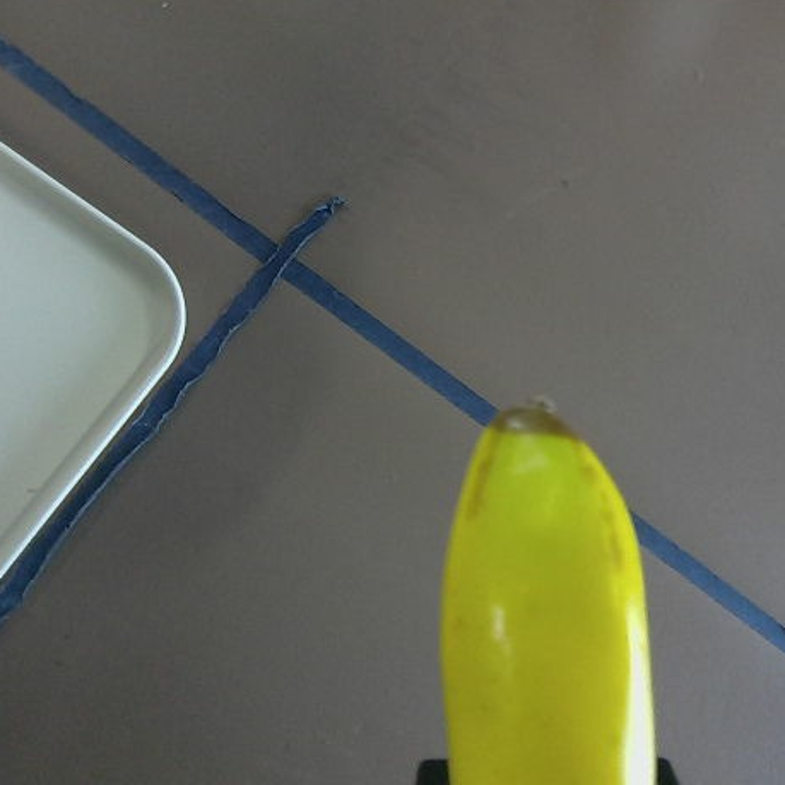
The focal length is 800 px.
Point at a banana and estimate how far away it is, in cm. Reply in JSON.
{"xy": [544, 631], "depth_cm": 13.9}
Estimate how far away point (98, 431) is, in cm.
30.4
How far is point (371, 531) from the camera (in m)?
0.34
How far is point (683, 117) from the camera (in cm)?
39.1
